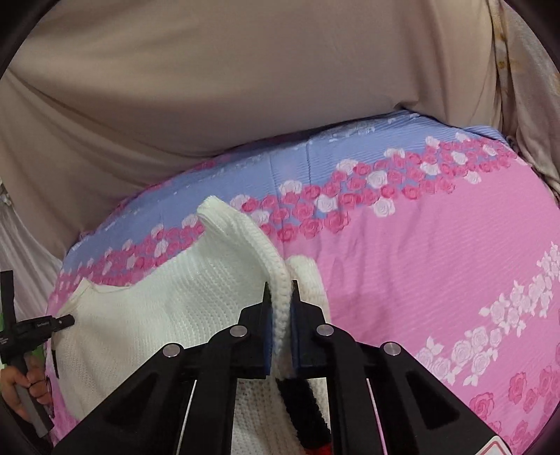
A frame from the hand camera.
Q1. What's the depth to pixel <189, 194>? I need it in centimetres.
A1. The camera is 43.4 centimetres from pixel <189, 194>.

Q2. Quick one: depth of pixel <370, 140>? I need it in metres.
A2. It's 0.356 metres away.

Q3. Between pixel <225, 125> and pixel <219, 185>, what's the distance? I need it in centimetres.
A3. About 13.6 centimetres, straight-line.

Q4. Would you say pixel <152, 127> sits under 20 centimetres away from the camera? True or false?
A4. False.

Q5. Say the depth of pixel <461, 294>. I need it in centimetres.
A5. That's 16.1 centimetres.

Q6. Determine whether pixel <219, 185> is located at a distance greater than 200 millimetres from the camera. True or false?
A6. True.

